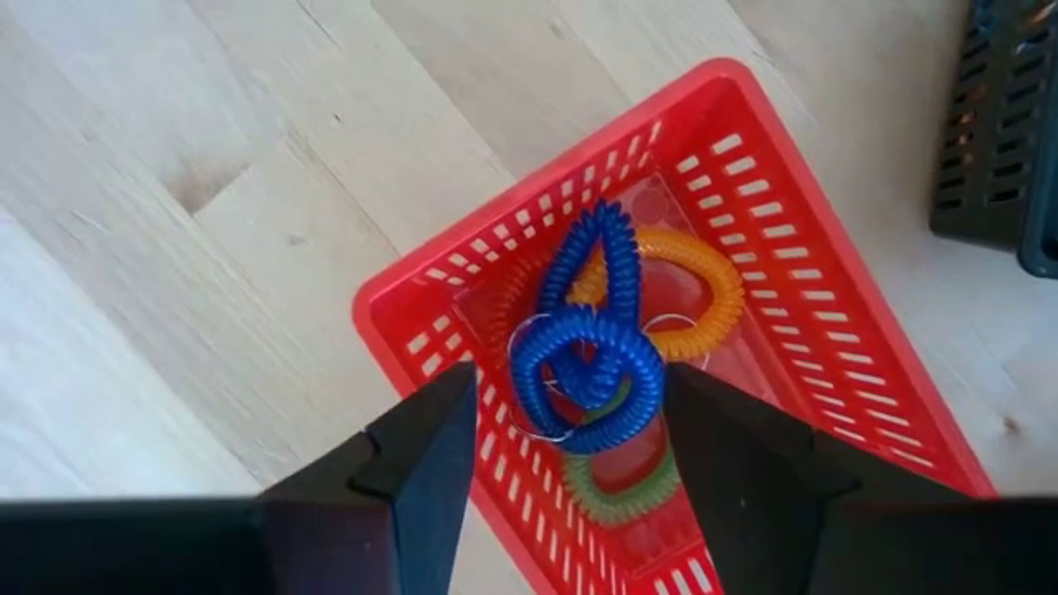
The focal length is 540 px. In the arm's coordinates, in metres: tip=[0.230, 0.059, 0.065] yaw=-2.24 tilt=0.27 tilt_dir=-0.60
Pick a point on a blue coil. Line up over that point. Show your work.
Blue coil: at (589, 357)
Where the gripper would land: (566, 348)
Offset right in the image ≈ 0.007 m
Offset up in the image ≈ -0.004 m
Image right, in the arm's axes = (cos(yaw), sin(yaw)) = (cos(-2.24), sin(-2.24)) = (-0.620, -0.784)
Image up, in the arm's axes = (-sin(yaw), cos(yaw)) = (0.784, -0.620)
Move = offset right × image right + offset up × image up = 0.007 × (-0.620, -0.784) + (-0.004) × (0.784, -0.620) = (-0.007, -0.003) m
New position = tip + move = (0.230, 0.059) + (-0.007, -0.003) = (0.223, 0.056) m
Distance to move = √((-0.007)² + (-0.003)²) = 0.008 m
Already lined up (within 0.02 m)? 0.008 < 0.02, so yes
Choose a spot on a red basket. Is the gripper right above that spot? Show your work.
Red basket: at (794, 248)
Where the gripper would land: (566, 348)
Offset right in the image ≈ 0.062 m
Offset up in the image ≈ 0.028 m
Image right, in the arm's axes = (cos(yaw), sin(yaw)) = (cos(-2.24), sin(-2.24)) = (-0.620, -0.784)
Image up, in the arm's axes = (-sin(yaw), cos(yaw)) = (0.784, -0.620)
Move = offset right × image right + offset up × image up = 0.062 × (-0.620, -0.784) + 0.028 × (0.784, -0.620) = (-0.016, -0.066) m
New position = tip + move = (0.230, 0.059) + (-0.016, -0.066) = (0.214, -0.007) m
Distance to move = √((-0.016)² + (-0.066)²) = 0.068 m
Lined up (within 0.02 m)? 0.068 ≥ 0.02, so no
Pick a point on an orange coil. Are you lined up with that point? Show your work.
Orange coil: at (703, 298)
Where the gripper would land: (566, 348)
Offset right in the image ≈ 0.048 m
Offset up in the image ≈ 0.011 m
Image right, in the arm's axes = (cos(yaw), sin(yaw)) = (cos(-2.24), sin(-2.24)) = (-0.620, -0.784)
Image up, in the arm's axes = (-sin(yaw), cos(yaw)) = (0.784, -0.620)
Move = offset right × image right + offset up × image up = 0.048 × (-0.620, -0.784) + 0.011 × (0.784, -0.620) = (-0.021, -0.044) m
New position = tip + move = (0.230, 0.059) + (-0.021, -0.044) = (0.209, 0.015) m
Distance to move = √((-0.021)² + (-0.044)²) = 0.049 m
Lined up (within 0.02 m)? 0.049 ≥ 0.02, so no
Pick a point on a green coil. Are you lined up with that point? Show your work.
Green coil: at (620, 480)
Where the gripper would land: (566, 348)
Offset right in the image ≈ 0.021 m
Offset up in the image ≈ -0.052 m
Image right, in the arm's axes = (cos(yaw), sin(yaw)) = (cos(-2.24), sin(-2.24)) = (-0.620, -0.784)
Image up, in the arm's axes = (-sin(yaw), cos(yaw)) = (0.784, -0.620)
Move = offset right × image right + offset up × image up = 0.021 × (-0.620, -0.784) + (-0.052) × (0.784, -0.620) = (-0.054, 0.016) m
New position = tip + move = (0.230, 0.059) + (-0.054, 0.016) = (0.176, 0.075) m
Distance to move = √((-0.054)² + 0.016²) = 0.056 m
Lined up (within 0.02 m)? 0.056 ≥ 0.02, so no
